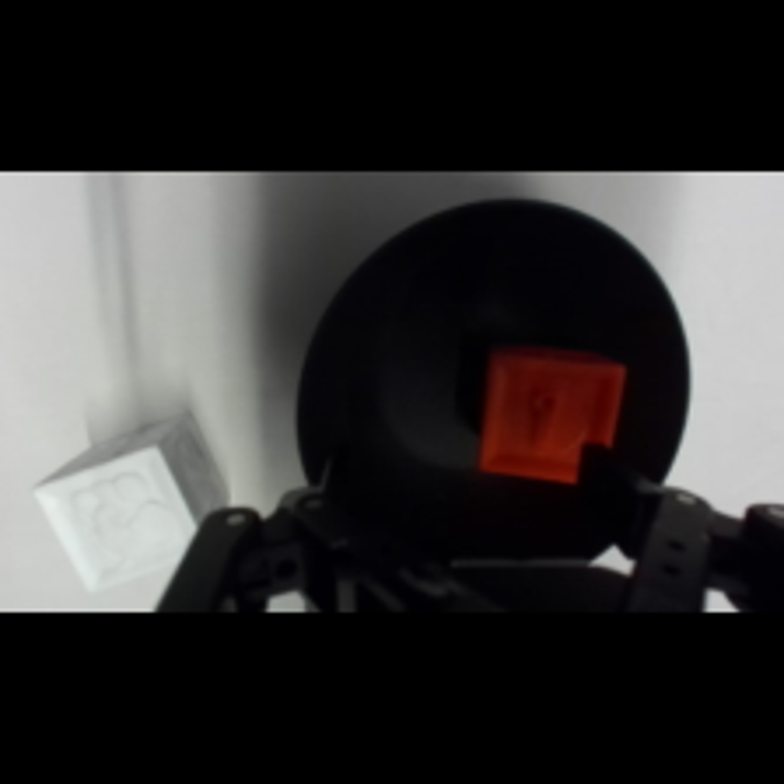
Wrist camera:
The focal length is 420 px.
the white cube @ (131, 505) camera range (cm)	18
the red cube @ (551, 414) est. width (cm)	6
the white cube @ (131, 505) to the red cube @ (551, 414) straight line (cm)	19
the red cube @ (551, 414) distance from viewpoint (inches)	8
